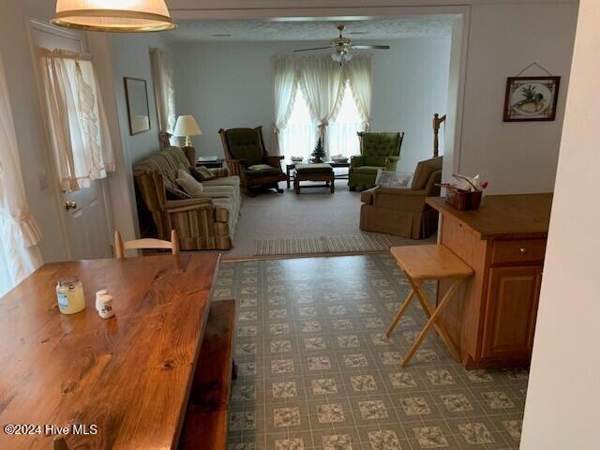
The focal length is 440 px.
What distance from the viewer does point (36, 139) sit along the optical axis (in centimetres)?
275

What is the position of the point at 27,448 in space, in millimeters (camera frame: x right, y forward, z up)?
(-664, 1062, -545)

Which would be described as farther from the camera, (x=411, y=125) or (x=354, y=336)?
(x=411, y=125)

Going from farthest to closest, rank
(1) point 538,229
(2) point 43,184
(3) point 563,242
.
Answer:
(2) point 43,184 > (1) point 538,229 > (3) point 563,242

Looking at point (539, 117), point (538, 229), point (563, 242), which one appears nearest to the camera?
point (563, 242)

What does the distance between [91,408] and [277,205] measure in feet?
18.2

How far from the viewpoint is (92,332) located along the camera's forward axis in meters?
1.61

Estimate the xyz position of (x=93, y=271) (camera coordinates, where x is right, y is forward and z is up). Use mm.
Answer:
(-1041, 2195, -234)

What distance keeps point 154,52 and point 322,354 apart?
532 centimetres

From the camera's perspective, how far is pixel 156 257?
7.88 ft

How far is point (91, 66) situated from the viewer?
3.47 meters

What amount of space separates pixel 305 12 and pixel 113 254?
282 cm

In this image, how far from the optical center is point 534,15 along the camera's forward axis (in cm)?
383

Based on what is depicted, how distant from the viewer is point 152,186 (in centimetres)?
437

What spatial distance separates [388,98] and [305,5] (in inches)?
199

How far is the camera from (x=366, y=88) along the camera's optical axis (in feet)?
27.4

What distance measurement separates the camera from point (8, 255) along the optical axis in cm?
240

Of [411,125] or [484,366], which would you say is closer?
[484,366]

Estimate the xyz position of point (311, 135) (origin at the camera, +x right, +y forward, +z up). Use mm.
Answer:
(231, 8578, 1762)

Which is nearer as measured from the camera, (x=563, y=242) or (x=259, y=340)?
(x=563, y=242)

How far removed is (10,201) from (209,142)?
623 centimetres

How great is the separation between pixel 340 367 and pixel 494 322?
922 millimetres

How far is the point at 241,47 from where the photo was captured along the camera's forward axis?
800cm
